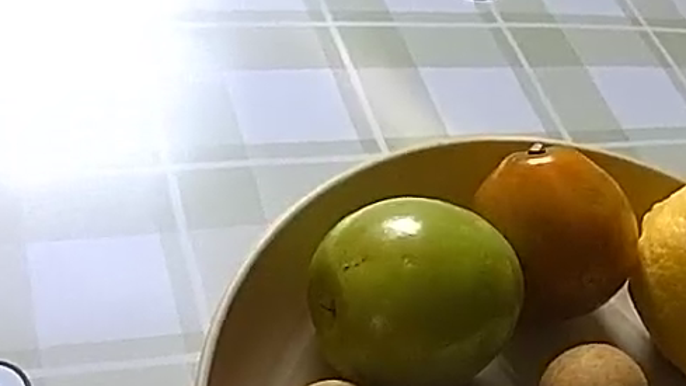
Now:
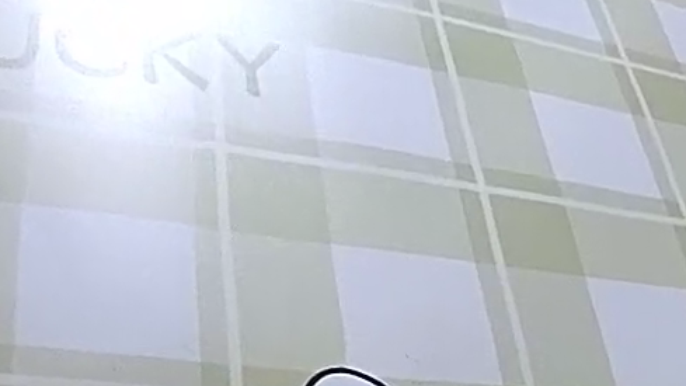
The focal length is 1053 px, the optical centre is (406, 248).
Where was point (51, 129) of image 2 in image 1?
out of view
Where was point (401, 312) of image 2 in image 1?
out of view
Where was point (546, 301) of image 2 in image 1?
out of view
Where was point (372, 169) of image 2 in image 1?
out of view
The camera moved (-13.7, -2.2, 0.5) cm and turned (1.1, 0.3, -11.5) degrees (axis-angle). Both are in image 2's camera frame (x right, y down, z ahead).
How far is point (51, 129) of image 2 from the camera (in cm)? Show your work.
In image 1: out of view, so can't triangulate
Depth ≈ 20.5 cm
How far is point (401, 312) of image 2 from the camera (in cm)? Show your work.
In image 1: out of view, so can't triangulate
Depth ≈ 21.6 cm
